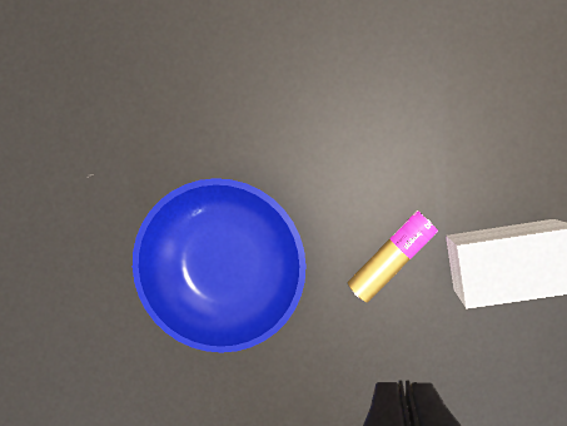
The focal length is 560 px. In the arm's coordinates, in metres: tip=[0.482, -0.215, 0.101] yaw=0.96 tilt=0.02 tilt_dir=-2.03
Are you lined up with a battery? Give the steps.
Battery: at (392, 257)
Going straight down, the gripper lands at: (387, 282)
Gap right in the image ~ 0.002 m
Gap up in the image ~ 0.013 m
Image right, in the arm's axes = (cos(yaw), sin(yaw)) = (cos(0.96), sin(0.96)) = (0.574, 0.819)
Image up, in the arm's axes = (-sin(yaw), cos(yaw)) = (-0.819, 0.574)
Move = gap right * image right + gap up * image up = 0.002 * (0.574, 0.819) + 0.013 * (-0.819, 0.574) = (-0.009, 0.009) m
Target = tip + move = (0.482, -0.215) + (-0.009, 0.009) = (0.473, -0.206) m
Distance to move = sqrt((-0.009)**2 + 0.009**2) = 0.013 m
Lined up (within 0.02 m)? 0.013 < 0.02, so yes
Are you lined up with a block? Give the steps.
Block: at (518, 262)
Going straight down, the gripper lands at: (387, 282)
Gap right in the image ~ 0.055 m
Gap up in the image ~ 0.015 m
Image right, in the arm's axes = (cos(yaw), sin(yaw)) = (cos(0.96), sin(0.96)) = (0.574, 0.819)
Image up, in the arm's axes = (-sin(yaw), cos(yaw)) = (-0.819, 0.574)
Move = gap right * image right + gap up * image up = 0.055 * (0.574, 0.819) + 0.015 * (-0.819, 0.574) = (0.019, 0.054) m
Target = tip + move = (0.482, -0.215) + (0.019, 0.054) = (0.501, -0.161) m
Distance to move = sqrt(0.019**2 + 0.054**2) = 0.057 m
Lined up (within 0.02 m)? 0.057 >= 0.02, so no
